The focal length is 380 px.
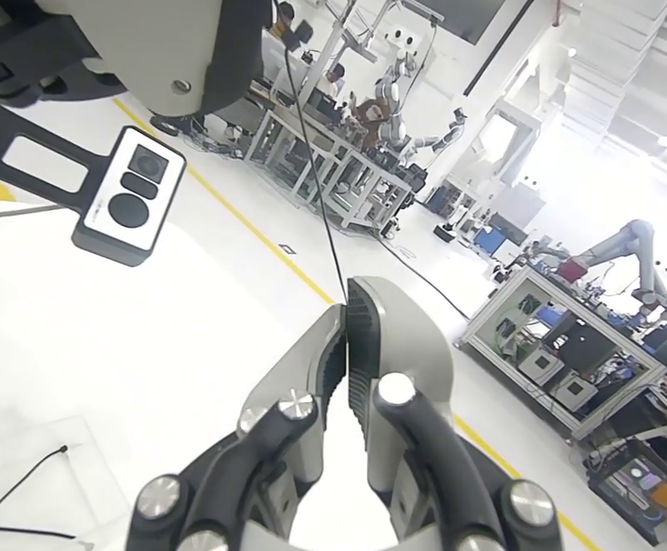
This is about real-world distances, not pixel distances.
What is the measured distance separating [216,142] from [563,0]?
4976 millimetres

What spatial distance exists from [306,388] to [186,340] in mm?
457

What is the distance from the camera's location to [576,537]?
6.000 ft

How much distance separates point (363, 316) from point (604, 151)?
24.309 feet

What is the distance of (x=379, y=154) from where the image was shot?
4.14m

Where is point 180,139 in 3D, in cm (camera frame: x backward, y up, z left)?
(-354.6, 123.1, 139.8)

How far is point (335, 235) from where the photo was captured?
154.32 inches

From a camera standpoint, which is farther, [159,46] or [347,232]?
[347,232]

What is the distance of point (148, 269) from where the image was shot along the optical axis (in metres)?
0.59

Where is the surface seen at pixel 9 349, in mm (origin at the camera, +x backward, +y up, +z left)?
(-357, -73, 307)

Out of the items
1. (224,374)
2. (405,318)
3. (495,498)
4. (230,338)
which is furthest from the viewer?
(230,338)

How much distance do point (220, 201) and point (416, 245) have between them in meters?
3.35

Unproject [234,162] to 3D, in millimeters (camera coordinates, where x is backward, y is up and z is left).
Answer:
(-4024, 1164, 1030)

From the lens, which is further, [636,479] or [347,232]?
[347,232]

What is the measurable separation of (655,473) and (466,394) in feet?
4.19

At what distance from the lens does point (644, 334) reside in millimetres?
3026

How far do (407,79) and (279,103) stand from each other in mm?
1417

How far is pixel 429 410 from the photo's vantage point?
0.08m

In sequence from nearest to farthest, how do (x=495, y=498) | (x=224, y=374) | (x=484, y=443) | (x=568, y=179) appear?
(x=495, y=498)
(x=224, y=374)
(x=484, y=443)
(x=568, y=179)

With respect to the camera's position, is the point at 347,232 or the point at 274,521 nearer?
the point at 274,521

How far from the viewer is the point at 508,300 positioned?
3.06m

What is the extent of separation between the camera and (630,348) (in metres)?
2.74

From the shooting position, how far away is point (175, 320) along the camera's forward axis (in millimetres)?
521
